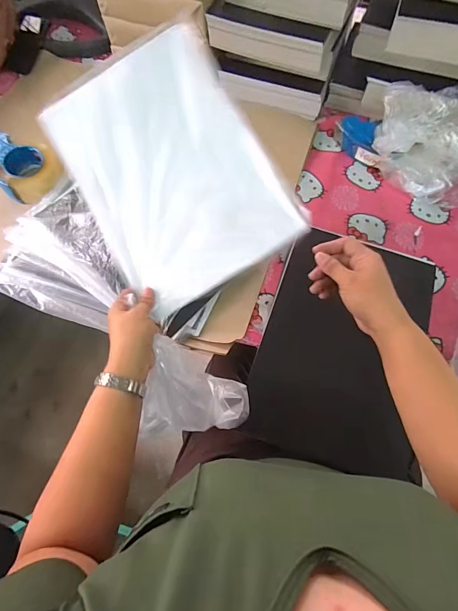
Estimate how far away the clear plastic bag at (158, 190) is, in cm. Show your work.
Edge pixels: (107, 61), (237, 275)
True size ≈ 37.0 cm
Size in the image = sqrt((237 - 107)^2 + (275 - 61)^2) = 250 px
Focal length ≈ 330 px
Distance = focal length * true size / size in the image = 330 * 37.0 / 250 = 48.8 cm
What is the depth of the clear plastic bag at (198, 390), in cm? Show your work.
Edge pixels: (143, 399), (248, 399)
True size ≈ 15.2 cm
Size in the image = 248 - 143 = 105 px
Distance = focal length * true size / size in the image = 330 * 15.2 / 105 = 47.8 cm
